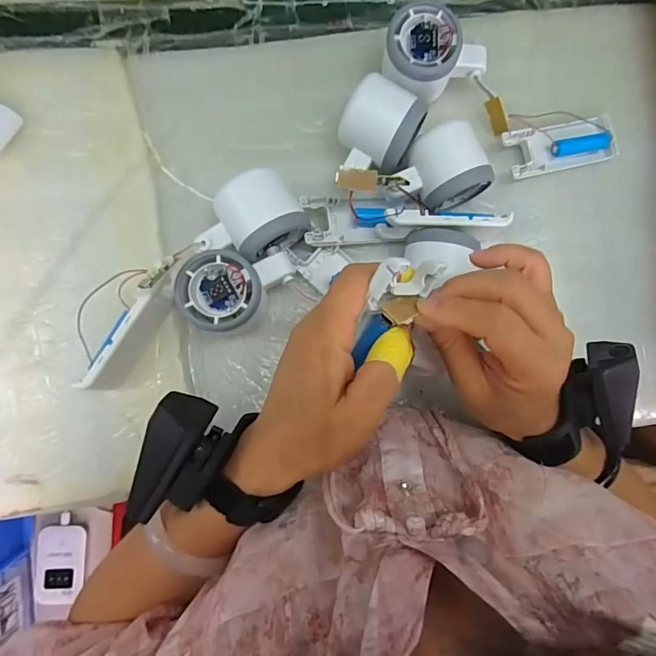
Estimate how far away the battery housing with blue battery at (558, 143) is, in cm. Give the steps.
Edge pixels: (503, 145), (609, 123)
Physical size ≈ 9.5 cm
Size in the image = √((609 − 503)² + (145 − 123)²) = 108 px
Focal length ≈ 440 px
Depth = focal length × physical size ÷ size in the image = 440 × 9.5 ÷ 108 = 38.7 cm
